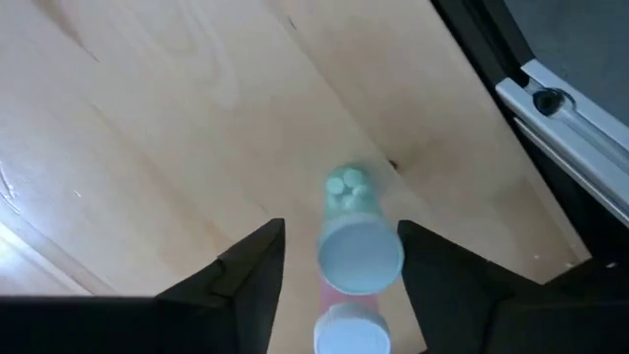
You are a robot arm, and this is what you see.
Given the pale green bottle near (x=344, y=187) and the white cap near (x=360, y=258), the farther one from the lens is the pale green bottle.
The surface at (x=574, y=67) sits 0.15m from the camera.
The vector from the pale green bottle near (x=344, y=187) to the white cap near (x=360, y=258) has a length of 0.06m.
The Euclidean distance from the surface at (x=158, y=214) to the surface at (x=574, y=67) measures 0.22m.
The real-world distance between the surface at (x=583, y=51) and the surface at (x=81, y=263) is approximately 0.28m.
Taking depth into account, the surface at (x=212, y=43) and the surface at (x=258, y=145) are 0.05m apart.
